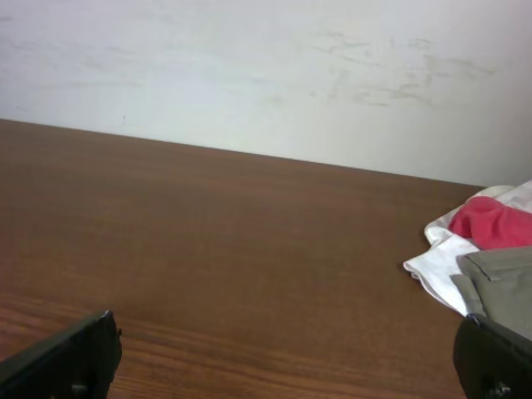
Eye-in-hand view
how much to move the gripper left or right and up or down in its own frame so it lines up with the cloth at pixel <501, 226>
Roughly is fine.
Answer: Right 10 inches, down 6 inches.
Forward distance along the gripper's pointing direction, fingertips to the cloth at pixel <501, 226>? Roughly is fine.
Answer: 13 inches.
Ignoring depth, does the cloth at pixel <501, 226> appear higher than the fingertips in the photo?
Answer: Yes.
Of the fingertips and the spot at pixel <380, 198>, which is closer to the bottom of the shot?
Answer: The fingertips.
